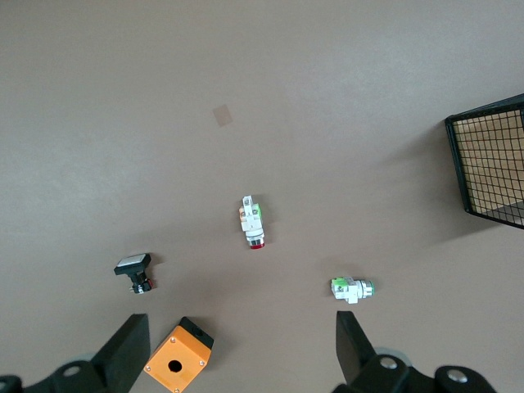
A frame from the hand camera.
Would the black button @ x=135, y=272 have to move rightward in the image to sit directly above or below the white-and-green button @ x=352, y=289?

yes

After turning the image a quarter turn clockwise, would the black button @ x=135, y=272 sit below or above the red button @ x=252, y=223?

above

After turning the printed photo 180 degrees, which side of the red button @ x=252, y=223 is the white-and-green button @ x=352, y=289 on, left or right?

left

